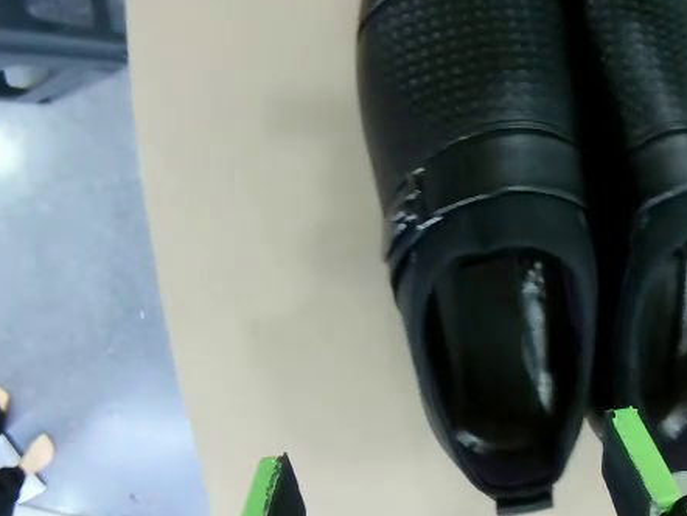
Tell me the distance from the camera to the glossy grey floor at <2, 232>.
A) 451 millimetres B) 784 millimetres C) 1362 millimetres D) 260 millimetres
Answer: C)
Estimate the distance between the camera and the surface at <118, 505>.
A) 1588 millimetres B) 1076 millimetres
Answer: A)
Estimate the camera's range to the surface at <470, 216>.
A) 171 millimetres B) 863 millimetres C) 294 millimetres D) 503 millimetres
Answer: A)
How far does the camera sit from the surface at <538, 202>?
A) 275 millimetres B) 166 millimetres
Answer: B)
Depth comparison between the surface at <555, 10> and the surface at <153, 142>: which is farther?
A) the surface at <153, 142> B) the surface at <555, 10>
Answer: A)
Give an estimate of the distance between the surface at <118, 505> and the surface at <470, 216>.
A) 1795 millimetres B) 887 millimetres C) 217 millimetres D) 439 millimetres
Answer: A)
